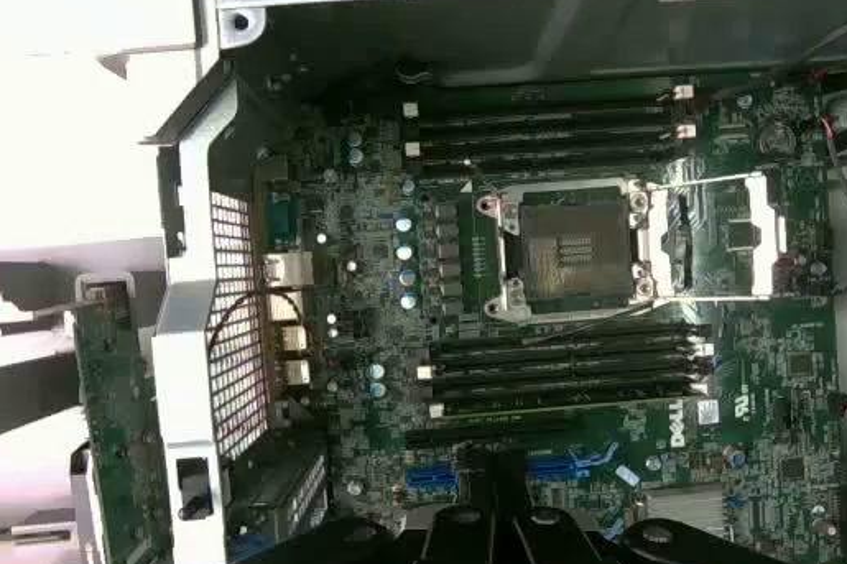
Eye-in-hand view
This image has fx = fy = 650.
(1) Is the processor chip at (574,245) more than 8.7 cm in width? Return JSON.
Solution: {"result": false}
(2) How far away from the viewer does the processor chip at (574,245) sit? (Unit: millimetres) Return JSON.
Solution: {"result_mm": 351}
